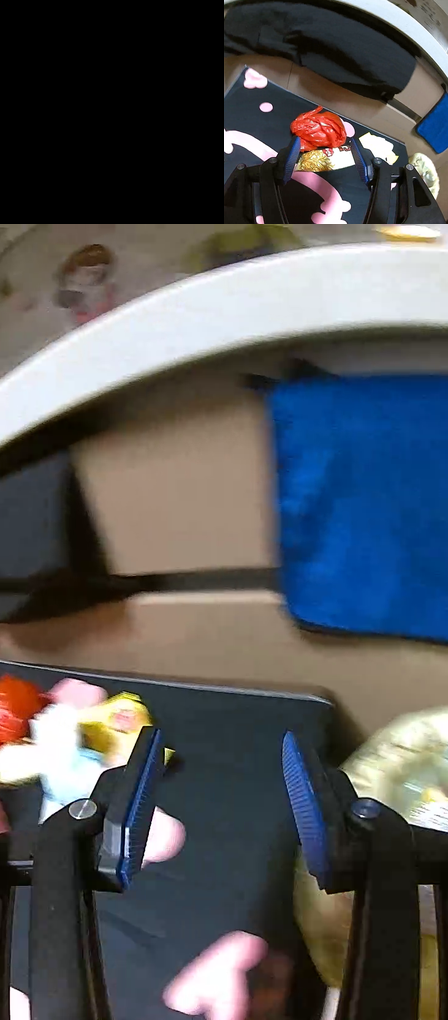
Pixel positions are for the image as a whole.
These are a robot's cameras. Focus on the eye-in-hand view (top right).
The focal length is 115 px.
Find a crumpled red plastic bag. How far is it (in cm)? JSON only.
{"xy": [319, 129], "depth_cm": 20.2}
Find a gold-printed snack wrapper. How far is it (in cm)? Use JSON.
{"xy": [322, 161], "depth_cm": 18.3}
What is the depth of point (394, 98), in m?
0.276
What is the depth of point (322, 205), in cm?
14.3
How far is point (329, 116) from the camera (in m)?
0.219
